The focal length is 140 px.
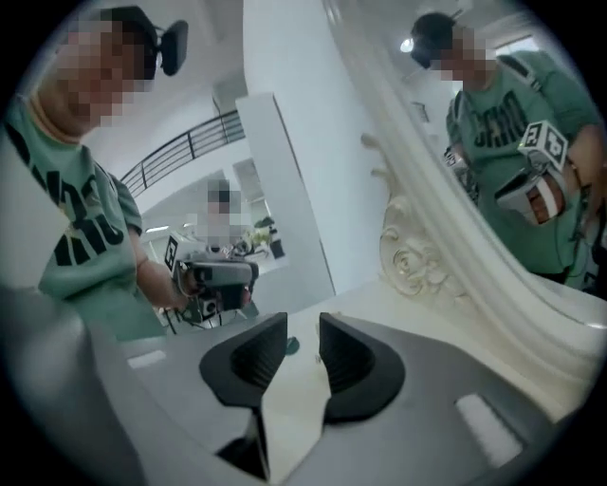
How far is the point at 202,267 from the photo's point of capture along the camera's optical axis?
0.177m

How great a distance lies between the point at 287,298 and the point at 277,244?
41.6 centimetres

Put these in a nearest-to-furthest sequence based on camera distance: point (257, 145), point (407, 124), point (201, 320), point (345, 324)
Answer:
point (345, 324) → point (407, 124) → point (201, 320) → point (257, 145)

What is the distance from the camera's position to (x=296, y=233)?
2.968 ft

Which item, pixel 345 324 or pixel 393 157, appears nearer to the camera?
pixel 345 324

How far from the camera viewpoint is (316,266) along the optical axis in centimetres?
97.1

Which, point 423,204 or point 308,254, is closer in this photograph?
point 423,204

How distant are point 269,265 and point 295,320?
0.658m

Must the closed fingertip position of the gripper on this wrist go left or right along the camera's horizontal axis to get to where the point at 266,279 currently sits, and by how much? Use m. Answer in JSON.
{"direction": "left", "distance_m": 0.251}

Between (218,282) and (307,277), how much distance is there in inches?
33.33

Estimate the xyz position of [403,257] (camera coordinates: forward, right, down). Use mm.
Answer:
(230, 182, 30)

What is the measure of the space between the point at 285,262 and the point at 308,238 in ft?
0.810

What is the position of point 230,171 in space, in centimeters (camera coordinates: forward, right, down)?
(256.8, -147.4, -141.7)

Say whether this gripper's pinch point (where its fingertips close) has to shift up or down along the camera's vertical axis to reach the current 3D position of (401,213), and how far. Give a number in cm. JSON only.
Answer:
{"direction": "up", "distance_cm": 9.9}

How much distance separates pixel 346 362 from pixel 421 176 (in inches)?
8.23

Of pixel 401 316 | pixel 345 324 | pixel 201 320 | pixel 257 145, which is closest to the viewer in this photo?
pixel 345 324

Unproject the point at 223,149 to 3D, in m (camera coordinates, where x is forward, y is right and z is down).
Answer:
(2.460, -1.666, -1.904)

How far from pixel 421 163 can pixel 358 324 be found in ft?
0.664

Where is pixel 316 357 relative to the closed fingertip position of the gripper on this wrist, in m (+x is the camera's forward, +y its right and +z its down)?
(0.184, 0.038, 0.228)

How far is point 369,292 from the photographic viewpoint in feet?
1.081

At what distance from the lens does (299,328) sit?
397 millimetres

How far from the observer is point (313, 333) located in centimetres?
36.5

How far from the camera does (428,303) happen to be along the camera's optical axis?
0.199 m

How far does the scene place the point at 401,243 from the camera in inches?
9.14

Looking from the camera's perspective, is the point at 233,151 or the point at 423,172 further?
the point at 233,151

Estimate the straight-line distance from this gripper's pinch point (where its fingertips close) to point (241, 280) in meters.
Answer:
0.104

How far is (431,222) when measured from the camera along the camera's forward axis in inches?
6.01
